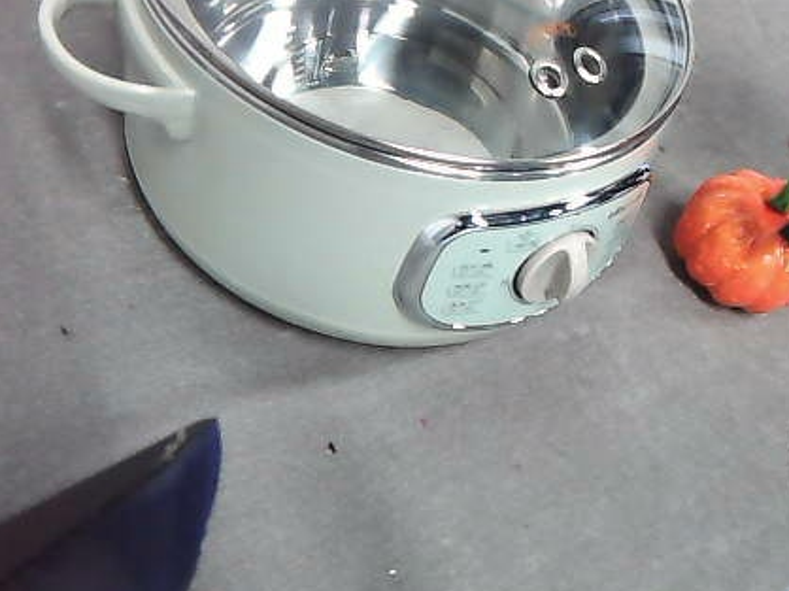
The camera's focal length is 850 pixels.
Distance and direction, both horizontal and vertical, from the gripper's aim to the lid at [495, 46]? Use metres. -> 0.009 metres left; 0.021 metres up
how much to move the arm left or right and up or down so it lines up with the pot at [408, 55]
Use metres. -> 0.059 metres left; 0.015 metres up
Need depth of the orange pumpkin from the camera. Use metres. -> 0.467 metres
what's the side-to-side gap from the fingers to the orange pumpkin
Use metres. -> 0.119 metres right
How far across, left or right, is the green stem from the jaws? Use metres. -> 0.150 metres right
